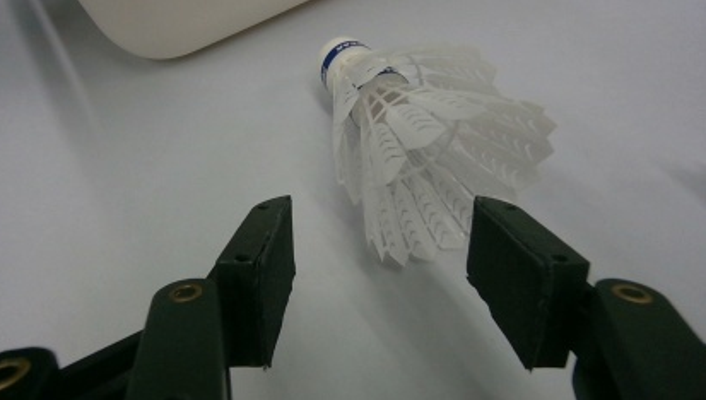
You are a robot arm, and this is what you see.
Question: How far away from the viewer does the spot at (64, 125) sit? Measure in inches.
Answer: 6.9 inches.

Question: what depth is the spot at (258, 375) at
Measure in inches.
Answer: 4.6 inches.

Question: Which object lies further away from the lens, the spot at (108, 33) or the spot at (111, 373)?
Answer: The spot at (108, 33).

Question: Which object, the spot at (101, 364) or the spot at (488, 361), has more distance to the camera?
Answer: The spot at (488, 361).

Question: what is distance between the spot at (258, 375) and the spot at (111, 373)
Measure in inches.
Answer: 2.5 inches.

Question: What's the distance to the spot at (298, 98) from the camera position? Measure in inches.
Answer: 7.1 inches.

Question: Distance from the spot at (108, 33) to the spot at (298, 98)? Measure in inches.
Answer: 3.8 inches.

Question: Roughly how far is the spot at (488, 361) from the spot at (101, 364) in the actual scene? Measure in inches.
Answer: 4.1 inches.

